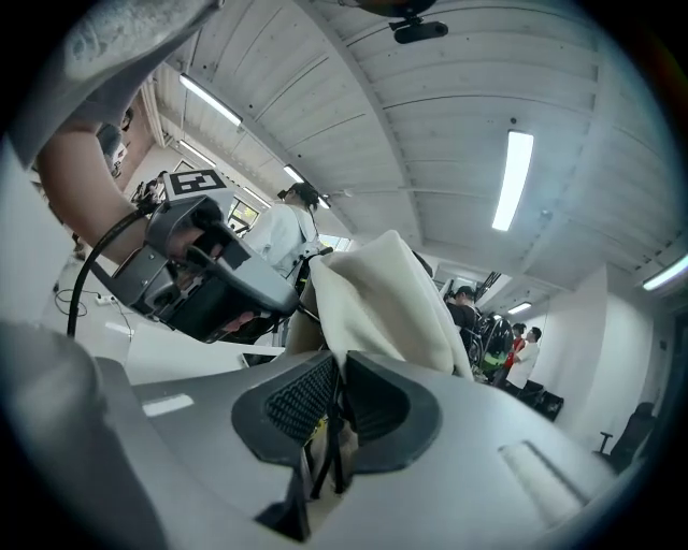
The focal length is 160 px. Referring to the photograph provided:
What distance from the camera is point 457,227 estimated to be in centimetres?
232.4

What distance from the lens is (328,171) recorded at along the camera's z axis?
2.525 metres

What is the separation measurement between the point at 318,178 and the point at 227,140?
7.368 feet

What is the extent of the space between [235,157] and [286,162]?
6.164 feet

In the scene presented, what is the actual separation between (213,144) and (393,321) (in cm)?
502.7

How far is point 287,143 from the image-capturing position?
2.163 meters

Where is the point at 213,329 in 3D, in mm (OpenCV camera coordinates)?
(-115, 51, 118)

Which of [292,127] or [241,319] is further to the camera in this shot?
[292,127]

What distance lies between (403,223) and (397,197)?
0.749m

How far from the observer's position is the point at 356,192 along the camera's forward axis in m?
2.778

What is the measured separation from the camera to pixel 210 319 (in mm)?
116

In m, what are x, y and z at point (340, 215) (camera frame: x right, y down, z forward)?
(-0.043, -1.363, 3.704)

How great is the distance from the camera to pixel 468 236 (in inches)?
93.17

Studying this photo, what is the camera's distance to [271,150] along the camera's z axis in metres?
2.198

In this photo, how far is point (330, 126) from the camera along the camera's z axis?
63.75 inches

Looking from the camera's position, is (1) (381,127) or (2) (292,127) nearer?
(1) (381,127)

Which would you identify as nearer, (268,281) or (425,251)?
(268,281)

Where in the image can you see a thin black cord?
(328, 447)
